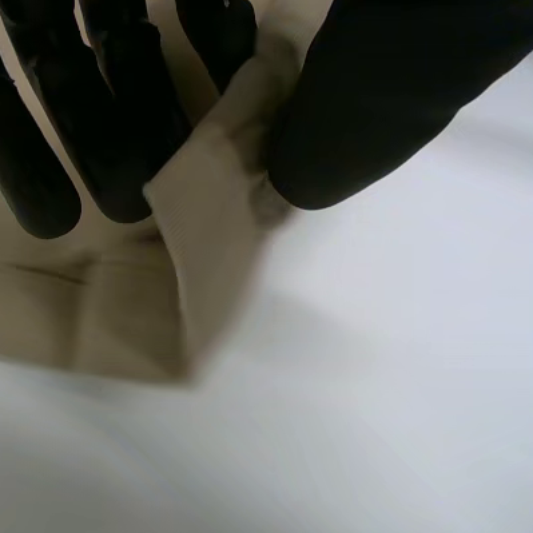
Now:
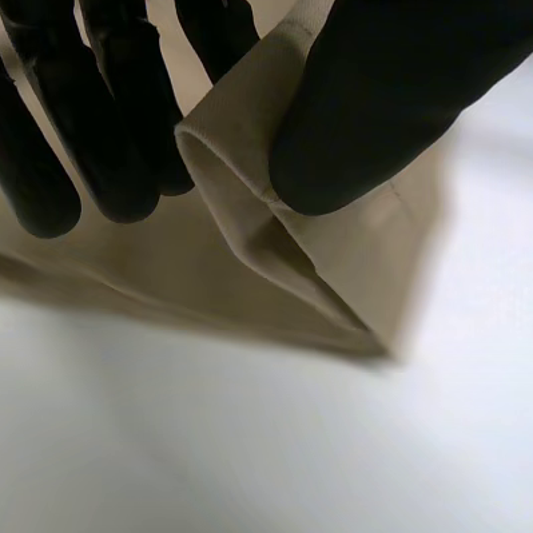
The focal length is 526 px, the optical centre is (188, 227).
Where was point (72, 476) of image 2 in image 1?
[90, 486]
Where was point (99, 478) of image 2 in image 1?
[117, 486]
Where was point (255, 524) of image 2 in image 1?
[276, 513]
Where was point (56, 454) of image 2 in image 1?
[71, 466]
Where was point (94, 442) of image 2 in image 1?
[108, 450]
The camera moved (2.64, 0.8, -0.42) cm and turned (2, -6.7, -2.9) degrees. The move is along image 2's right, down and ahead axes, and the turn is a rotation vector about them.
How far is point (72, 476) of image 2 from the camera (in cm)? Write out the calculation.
Match in image 1: (90, 486)
Lens distortion: small
With the camera's turn undone = (90, 486) rotated by (-2, 6.7, 2.9) degrees = (138, 501)
Disparity in x = 138 - 72 = 66 px
Pixels from centre = 138 - 188 = -50 px
Depth = (focal length * move right - pixels from centre * move ahead) / disparity = (526 * 2.64 - (-50) * (-0.42)) / 66 = (1388.64 - 21) / 66 = 1367.64 / 66 = 20.7 cm
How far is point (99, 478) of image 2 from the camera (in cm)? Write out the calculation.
Match in image 1: (117, 486)
Lens distortion: small
With the camera's turn undone = (117, 486) rotated by (-2, 6.7, 2.9) degrees = (165, 504)
Disparity in x = 165 - 99 = 66 px
Pixels from centre = 165 - 188 = -23 px
Depth = (focal length * move right - pixels from centre * move ahead) / disparity = (526 * 2.64 - (-23) * (-0.42)) / 66 = (1388.64 - 9.66) / 66 = 1378.98 / 66 = 20.9 cm
